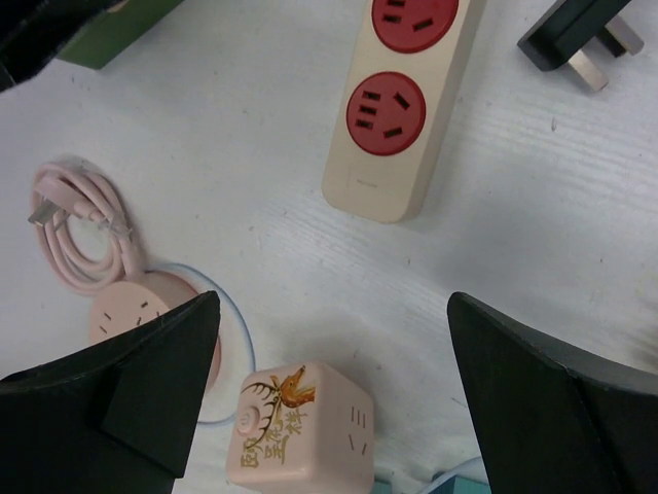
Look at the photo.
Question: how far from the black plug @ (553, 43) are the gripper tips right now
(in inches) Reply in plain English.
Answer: From the fingertips, the distance to the black plug @ (553, 43) comes to 5.0 inches.

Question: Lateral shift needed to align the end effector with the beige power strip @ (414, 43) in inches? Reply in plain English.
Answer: The off-center distance of the beige power strip from the gripper centerline is 1.3 inches to the right.

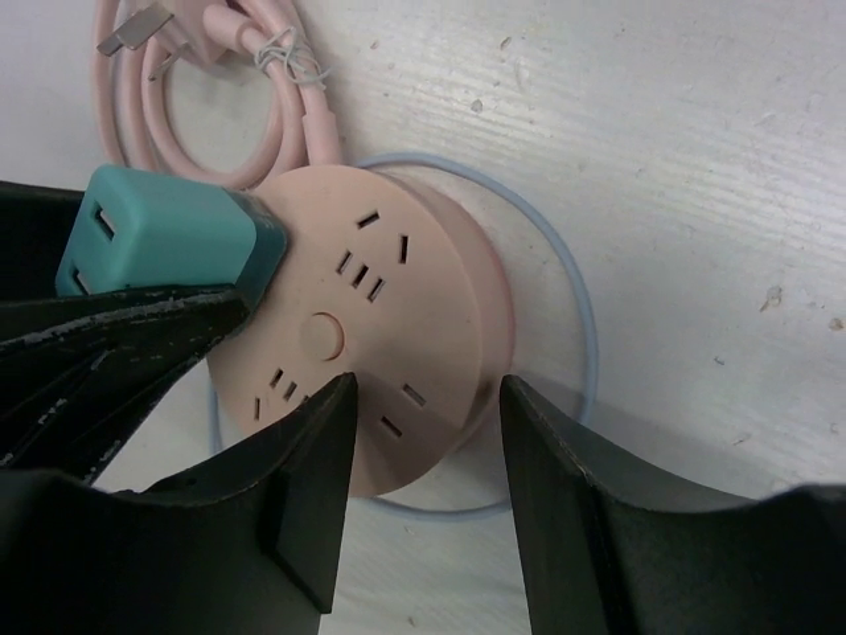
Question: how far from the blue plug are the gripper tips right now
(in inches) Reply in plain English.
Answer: From the fingertips, the distance to the blue plug comes to 3.2 inches.

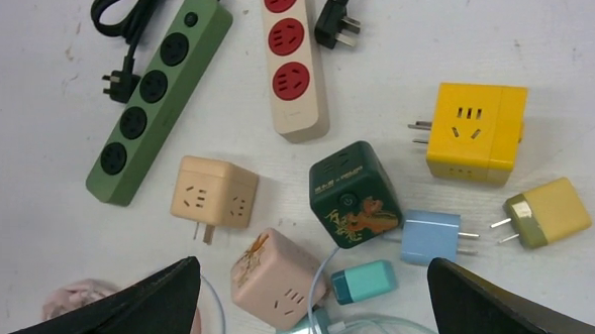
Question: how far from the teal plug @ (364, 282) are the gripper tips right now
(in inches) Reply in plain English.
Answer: From the fingertips, the distance to the teal plug @ (364, 282) comes to 6.4 inches.

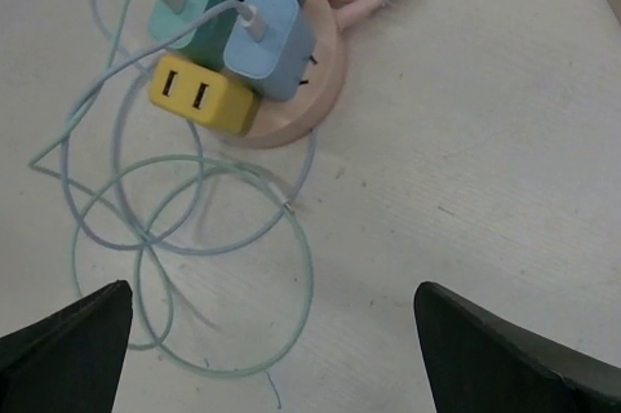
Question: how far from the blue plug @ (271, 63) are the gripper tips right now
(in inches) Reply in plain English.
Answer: From the fingertips, the distance to the blue plug @ (271, 63) comes to 5.1 inches.

